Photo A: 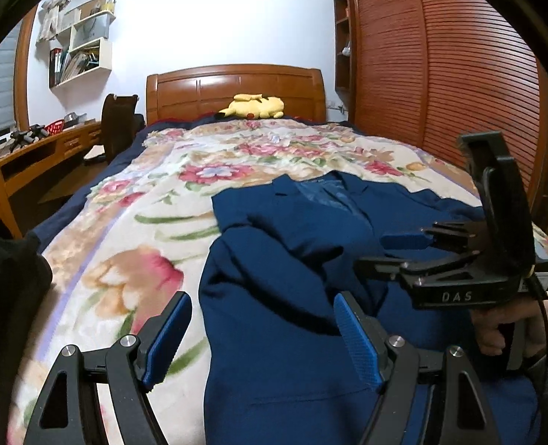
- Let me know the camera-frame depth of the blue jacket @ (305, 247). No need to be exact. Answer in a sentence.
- From the lens, the blue jacket @ (305, 247) is about 22 centimetres away.
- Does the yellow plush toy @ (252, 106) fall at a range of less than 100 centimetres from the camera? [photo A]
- no
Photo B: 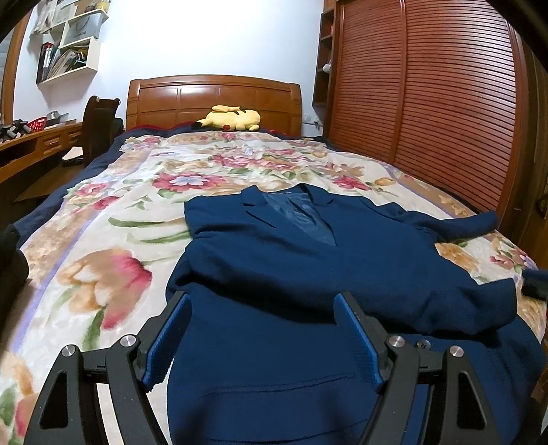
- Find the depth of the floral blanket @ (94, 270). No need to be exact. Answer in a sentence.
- The camera's distance to the floral blanket @ (94, 270) comes out to 23 centimetres.
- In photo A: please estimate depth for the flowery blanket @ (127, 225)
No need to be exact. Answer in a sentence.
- From the look of it, the flowery blanket @ (127, 225) is 34 centimetres from the camera.
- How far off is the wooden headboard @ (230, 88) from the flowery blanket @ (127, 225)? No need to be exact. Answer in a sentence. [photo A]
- Between the flowery blanket @ (127, 225) and the wooden headboard @ (230, 88), the distance is 148 centimetres.
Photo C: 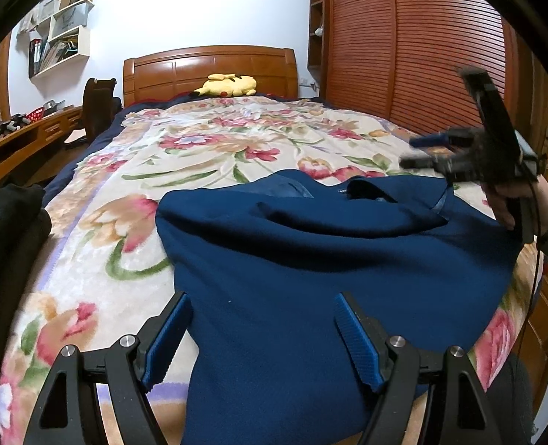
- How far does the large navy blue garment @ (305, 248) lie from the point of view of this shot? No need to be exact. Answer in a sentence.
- In camera coordinates, the large navy blue garment @ (305, 248) has a depth of 20 centimetres.
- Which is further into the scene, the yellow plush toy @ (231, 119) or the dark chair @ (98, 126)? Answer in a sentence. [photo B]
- Depth comparison of the yellow plush toy @ (231, 119) and the dark chair @ (98, 126): the farther is the yellow plush toy.
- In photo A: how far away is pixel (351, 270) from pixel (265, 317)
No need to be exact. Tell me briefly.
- distance from pixel (265, 317) to pixel (351, 270) is roughly 9 centimetres
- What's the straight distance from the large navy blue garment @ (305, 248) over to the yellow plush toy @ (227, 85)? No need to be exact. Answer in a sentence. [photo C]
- The distance of the large navy blue garment @ (305, 248) from the yellow plush toy @ (227, 85) is about 153 centimetres.
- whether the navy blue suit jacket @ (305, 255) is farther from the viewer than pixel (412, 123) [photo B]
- no
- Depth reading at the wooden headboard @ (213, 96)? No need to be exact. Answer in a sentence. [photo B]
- From the lens, the wooden headboard @ (213, 96) is about 147 centimetres away.
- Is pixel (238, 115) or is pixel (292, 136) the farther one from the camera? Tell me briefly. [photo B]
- For pixel (238, 115) versus pixel (292, 136), the deeper object is pixel (292, 136).
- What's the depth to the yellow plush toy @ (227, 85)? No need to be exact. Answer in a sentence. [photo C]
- The camera depth at the yellow plush toy @ (227, 85) is 134 centimetres.
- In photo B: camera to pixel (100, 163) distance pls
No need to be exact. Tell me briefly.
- The camera depth at pixel (100, 163) is 76 centimetres.
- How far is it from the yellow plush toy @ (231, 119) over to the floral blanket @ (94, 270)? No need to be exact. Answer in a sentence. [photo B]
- The yellow plush toy @ (231, 119) and the floral blanket @ (94, 270) sit about 140 centimetres from each other.
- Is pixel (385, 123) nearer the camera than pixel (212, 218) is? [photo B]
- no
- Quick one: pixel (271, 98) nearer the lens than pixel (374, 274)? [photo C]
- no
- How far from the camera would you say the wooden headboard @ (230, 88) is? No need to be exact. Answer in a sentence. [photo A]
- In camera coordinates, the wooden headboard @ (230, 88) has a depth of 144 centimetres.
